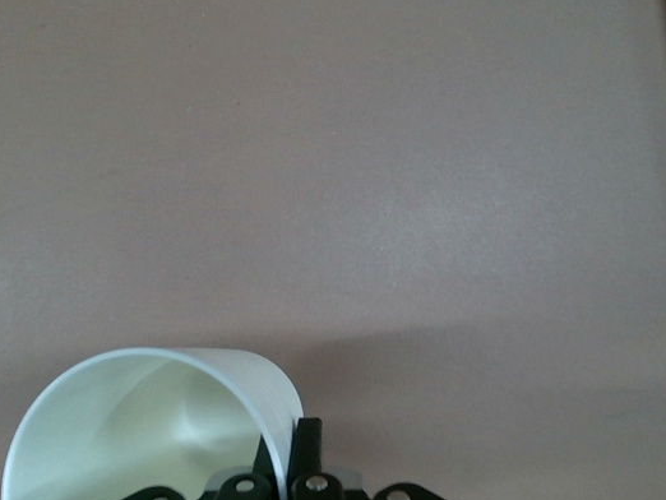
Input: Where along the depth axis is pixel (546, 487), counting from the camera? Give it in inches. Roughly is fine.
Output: Around 9 in.
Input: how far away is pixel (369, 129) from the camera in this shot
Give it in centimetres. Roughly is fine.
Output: Around 25 cm.
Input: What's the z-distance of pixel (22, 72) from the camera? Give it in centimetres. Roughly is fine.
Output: Around 26 cm.
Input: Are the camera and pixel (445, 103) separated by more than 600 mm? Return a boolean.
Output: False
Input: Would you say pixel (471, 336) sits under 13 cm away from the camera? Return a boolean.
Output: False
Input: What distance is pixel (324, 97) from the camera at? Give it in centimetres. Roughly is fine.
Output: Around 26 cm.
